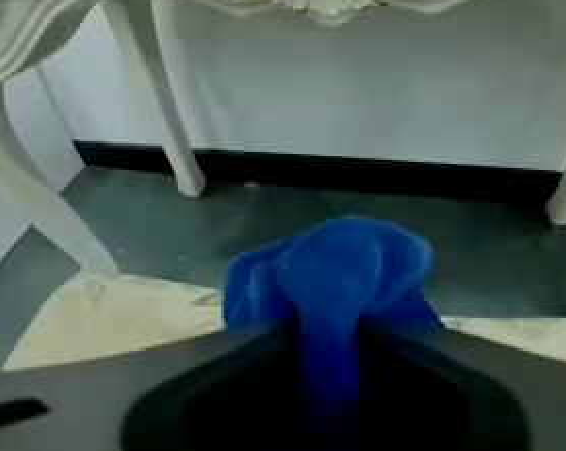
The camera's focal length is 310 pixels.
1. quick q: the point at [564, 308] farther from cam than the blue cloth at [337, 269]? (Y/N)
Y
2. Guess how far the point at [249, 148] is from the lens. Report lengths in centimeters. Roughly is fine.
It's 78 centimeters away.
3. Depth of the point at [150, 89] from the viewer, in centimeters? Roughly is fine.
Estimated at 59 centimeters.
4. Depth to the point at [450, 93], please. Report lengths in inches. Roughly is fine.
The camera is 20 inches from the point at [450, 93].
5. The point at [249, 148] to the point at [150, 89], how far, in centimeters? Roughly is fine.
I'd say 28 centimeters.
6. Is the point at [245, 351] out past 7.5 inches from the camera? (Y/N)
N
